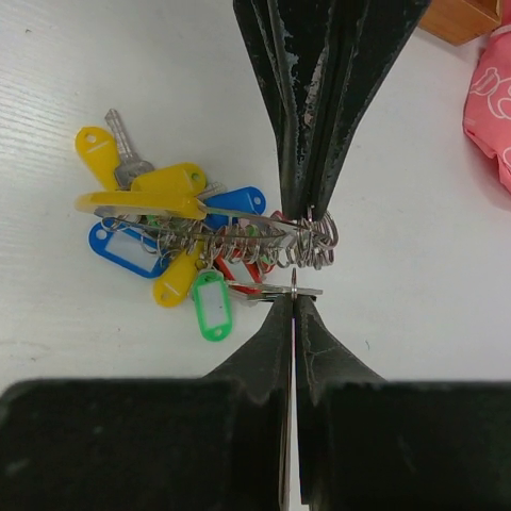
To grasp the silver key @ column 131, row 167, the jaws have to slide left.
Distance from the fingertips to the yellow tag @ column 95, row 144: 0.17 m.
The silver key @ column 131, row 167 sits 0.25 m from the camera.
